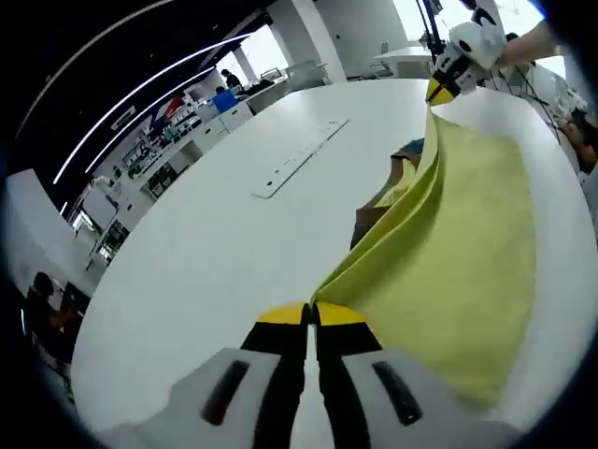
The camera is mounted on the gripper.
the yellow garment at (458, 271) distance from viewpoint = 12.5 cm
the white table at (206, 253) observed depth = 28.4 cm
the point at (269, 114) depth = 75.2 cm
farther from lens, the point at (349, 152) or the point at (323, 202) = the point at (349, 152)
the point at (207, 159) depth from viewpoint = 65.8 cm
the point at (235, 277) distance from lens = 23.1 cm
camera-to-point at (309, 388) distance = 12.0 cm
